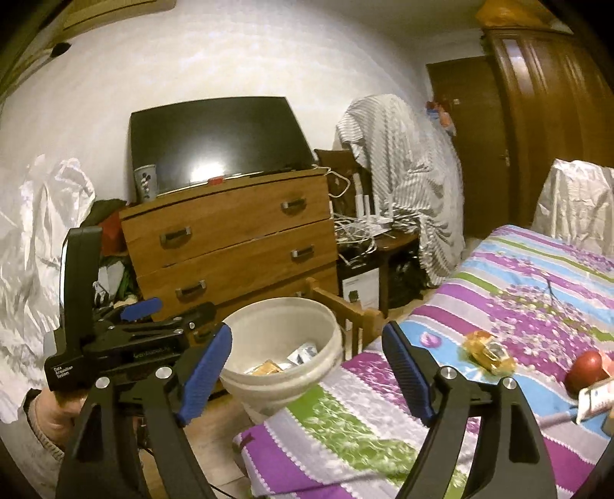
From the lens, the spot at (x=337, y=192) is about 52.5 inches away.
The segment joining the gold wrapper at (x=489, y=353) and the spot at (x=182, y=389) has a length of 15.3 inches.
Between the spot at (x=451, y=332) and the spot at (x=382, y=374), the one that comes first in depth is the spot at (x=382, y=374).
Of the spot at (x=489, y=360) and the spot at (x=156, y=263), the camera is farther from the spot at (x=156, y=263).
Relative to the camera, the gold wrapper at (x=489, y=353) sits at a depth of 10.3 inches.
